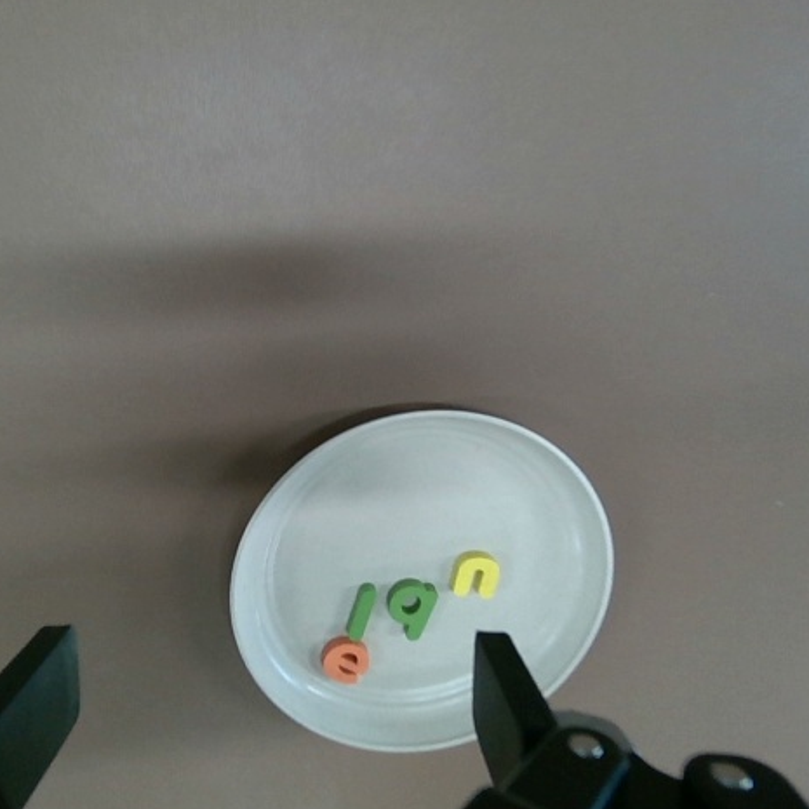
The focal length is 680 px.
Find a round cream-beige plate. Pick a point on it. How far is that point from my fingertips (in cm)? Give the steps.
Where the fingertips would meet: at (281, 644), depth ≈ 16.4 cm
Round cream-beige plate: at (423, 576), depth ≈ 36.5 cm
Forward = object depth − fingertip depth = 36.5 − 16.4 = 20.1 cm
Right of the fingertips ≈ 6.4 cm
Down from the fingertips ≈ 3.6 cm
Total distance = √(forward² + right² + down²) = √(20.1² + 6.4² + 3.6²) = 21.4 cm
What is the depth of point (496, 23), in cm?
29.4
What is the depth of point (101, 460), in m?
0.335
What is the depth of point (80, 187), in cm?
29.9
